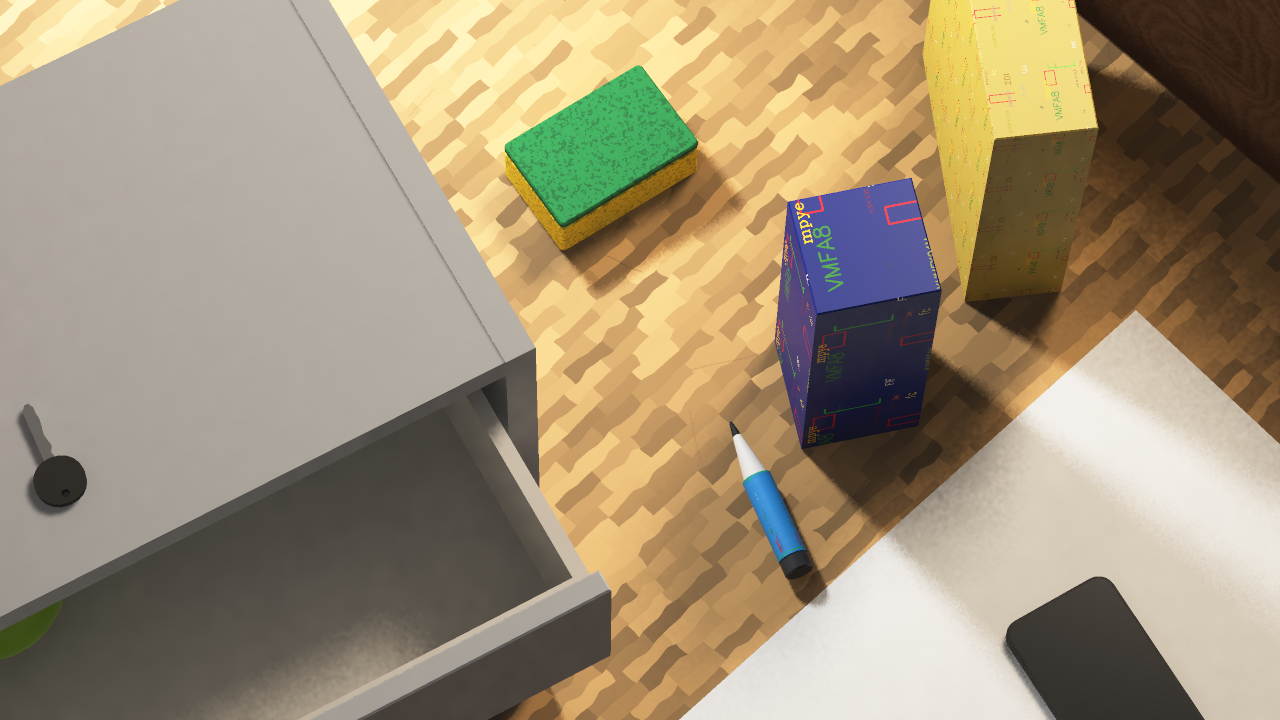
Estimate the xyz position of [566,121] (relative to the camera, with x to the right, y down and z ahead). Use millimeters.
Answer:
(-44, -141, 2699)

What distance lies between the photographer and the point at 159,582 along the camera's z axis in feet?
7.36

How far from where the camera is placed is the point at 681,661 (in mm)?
2607

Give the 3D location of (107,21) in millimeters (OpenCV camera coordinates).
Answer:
(-323, -205, 2766)

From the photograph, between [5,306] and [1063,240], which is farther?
[1063,240]

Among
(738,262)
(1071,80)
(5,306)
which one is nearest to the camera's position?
(5,306)

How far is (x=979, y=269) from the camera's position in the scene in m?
2.66

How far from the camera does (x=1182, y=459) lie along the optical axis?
8.718ft

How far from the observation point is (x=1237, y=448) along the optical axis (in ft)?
8.73

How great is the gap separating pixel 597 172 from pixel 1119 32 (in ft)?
1.31

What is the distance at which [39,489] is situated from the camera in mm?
2141

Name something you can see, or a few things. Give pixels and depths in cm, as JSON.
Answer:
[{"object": "marker", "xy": [771, 511], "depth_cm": 262.5}]

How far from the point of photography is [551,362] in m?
2.68

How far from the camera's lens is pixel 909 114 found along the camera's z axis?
108.12 inches

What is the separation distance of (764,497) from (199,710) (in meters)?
0.51

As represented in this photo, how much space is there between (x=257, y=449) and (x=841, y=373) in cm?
50.7

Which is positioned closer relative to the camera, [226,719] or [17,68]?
[226,719]

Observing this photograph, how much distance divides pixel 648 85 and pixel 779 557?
11.82 inches
